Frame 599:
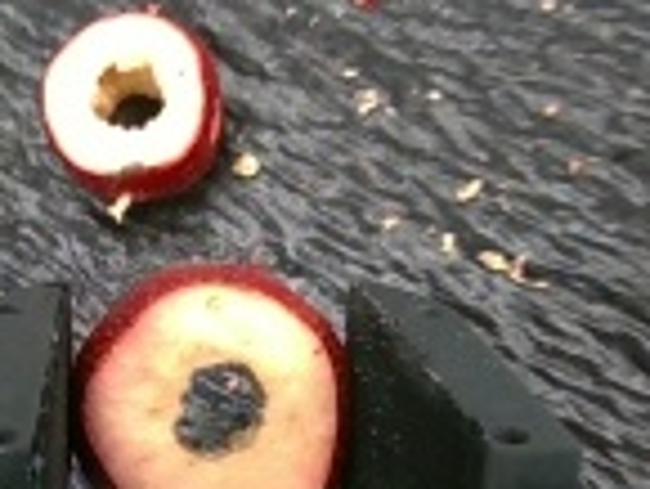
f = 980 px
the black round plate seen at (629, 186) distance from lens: 16 cm
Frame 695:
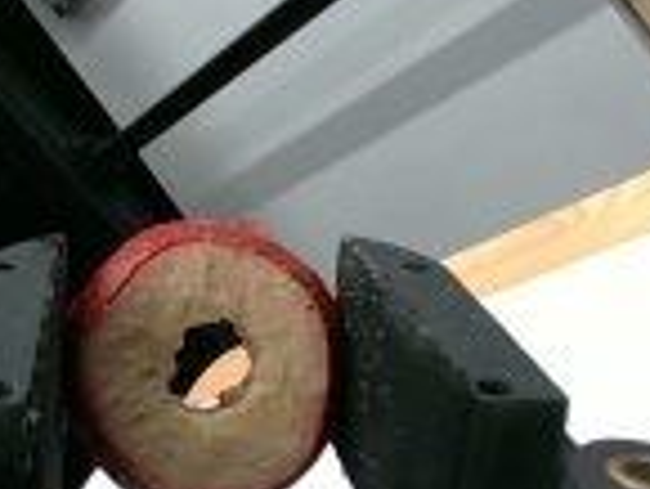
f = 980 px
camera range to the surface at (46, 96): 156 cm
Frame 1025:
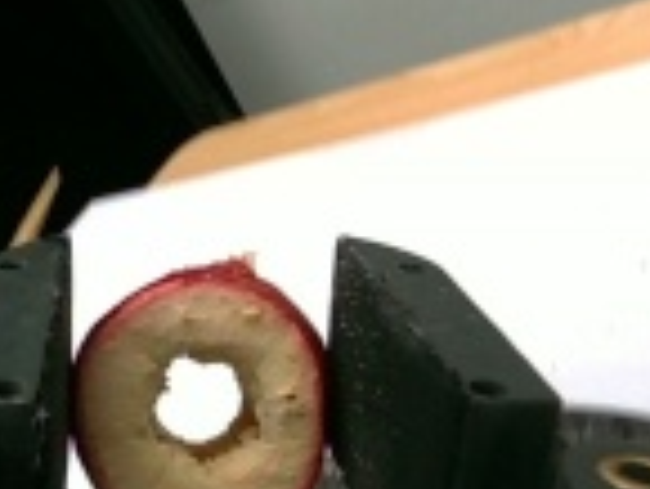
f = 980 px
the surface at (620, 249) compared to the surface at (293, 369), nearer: the surface at (293, 369)
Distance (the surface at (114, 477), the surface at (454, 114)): 39 cm
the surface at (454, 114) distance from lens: 47 cm
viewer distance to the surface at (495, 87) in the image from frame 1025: 49 cm
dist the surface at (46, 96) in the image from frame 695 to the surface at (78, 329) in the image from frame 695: 154 cm
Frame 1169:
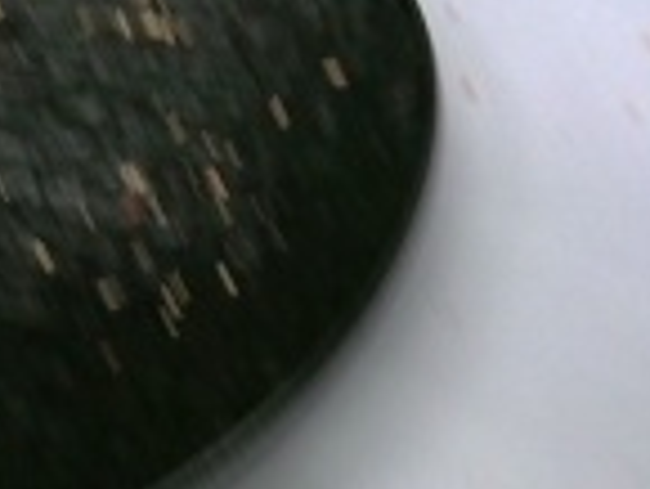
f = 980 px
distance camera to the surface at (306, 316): 15 cm
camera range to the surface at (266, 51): 20 cm
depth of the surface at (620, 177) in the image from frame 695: 164 cm
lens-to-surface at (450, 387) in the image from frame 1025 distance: 8 cm
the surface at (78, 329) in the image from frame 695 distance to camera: 10 cm
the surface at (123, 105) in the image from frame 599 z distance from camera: 16 cm
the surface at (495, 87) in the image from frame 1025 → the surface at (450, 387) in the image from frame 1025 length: 43 cm
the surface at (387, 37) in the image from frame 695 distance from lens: 164 cm
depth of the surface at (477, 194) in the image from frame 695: 173 cm
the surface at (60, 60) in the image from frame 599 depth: 15 cm
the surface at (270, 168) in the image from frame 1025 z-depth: 54 cm
